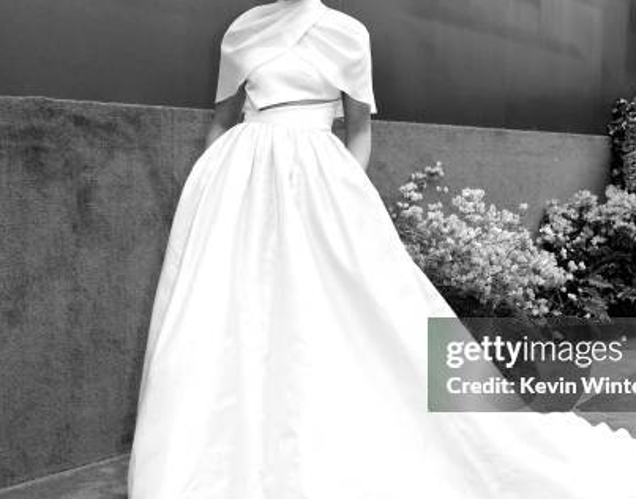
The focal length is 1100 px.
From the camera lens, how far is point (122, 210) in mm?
4606

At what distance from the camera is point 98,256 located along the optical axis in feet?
14.8

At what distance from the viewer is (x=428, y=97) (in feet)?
23.7

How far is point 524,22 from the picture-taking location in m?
8.48

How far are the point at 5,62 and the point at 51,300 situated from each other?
93 centimetres

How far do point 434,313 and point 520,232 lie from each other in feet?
11.2

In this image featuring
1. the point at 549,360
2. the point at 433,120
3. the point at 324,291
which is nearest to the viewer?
the point at 324,291

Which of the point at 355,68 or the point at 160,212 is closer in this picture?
the point at 355,68

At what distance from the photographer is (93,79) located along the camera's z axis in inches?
183

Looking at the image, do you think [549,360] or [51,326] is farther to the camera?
[549,360]

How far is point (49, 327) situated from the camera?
4.32m

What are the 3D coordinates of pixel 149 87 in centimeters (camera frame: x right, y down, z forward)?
(-75, -72, 493)

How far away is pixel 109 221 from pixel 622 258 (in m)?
4.76

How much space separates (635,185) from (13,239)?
671cm

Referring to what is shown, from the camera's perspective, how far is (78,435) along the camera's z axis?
14.7ft

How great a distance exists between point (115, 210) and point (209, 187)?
1.03m

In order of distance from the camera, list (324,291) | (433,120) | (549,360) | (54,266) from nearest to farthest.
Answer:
(324,291) → (54,266) → (549,360) → (433,120)

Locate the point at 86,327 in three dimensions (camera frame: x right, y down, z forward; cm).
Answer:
(-93, 31, 448)

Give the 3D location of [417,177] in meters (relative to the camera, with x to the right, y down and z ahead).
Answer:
(0.59, -0.43, 6.56)

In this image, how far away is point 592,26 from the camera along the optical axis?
380 inches

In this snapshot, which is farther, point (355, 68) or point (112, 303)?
point (112, 303)

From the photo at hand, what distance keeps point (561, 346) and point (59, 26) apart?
348 centimetres

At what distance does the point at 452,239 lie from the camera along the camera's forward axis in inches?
234
